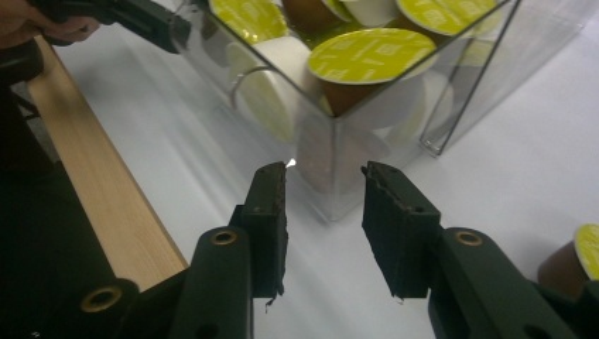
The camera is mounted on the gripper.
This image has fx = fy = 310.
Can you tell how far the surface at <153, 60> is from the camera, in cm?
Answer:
29.2 cm
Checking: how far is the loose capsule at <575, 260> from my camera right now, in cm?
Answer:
13.1 cm
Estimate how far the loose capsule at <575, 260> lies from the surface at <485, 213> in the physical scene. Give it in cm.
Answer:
5.4 cm
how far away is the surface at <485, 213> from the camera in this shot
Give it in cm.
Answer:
18.3 cm
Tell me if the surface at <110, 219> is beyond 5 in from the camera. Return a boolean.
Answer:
true
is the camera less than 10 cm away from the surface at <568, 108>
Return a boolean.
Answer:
false
